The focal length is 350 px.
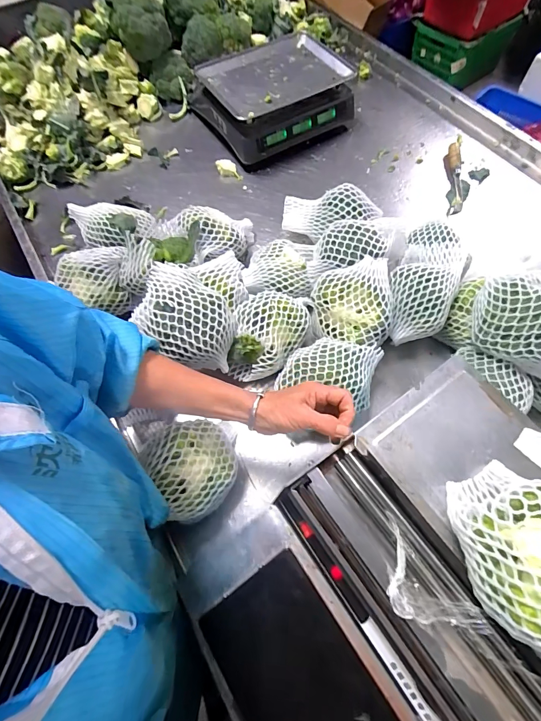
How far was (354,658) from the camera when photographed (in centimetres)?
36.0

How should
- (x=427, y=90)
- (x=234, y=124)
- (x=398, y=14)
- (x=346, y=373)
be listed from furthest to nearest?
1. (x=398, y=14)
2. (x=427, y=90)
3. (x=234, y=124)
4. (x=346, y=373)

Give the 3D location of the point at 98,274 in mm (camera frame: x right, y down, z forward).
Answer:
(-290, -147, 598)

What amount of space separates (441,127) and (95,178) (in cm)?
87.6

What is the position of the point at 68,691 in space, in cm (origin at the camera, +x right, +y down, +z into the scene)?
(-11.4, 18.7, 20.6)

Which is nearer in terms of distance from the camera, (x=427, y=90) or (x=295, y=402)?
(x=295, y=402)

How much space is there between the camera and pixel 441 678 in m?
0.308

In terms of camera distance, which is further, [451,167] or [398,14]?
[398,14]

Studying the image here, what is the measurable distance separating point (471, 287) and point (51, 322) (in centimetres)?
58.8

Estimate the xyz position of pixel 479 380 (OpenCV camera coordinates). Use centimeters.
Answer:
(25.6, 2.5, 42.2)

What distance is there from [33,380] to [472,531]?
1.206 feet

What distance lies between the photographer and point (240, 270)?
2.033 ft

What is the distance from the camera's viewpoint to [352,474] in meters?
0.398

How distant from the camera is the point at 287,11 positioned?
1.069 metres

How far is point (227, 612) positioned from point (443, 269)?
56.8cm

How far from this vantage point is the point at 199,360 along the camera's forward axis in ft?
1.675

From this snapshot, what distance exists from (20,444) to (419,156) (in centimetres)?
97.7

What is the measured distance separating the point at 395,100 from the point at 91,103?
782 millimetres

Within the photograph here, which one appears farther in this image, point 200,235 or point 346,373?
point 200,235

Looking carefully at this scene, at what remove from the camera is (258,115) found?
76.6 cm

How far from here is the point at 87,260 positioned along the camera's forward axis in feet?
1.955

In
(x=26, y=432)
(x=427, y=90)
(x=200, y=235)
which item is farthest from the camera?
(x=427, y=90)

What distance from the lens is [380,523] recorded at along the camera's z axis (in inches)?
14.85
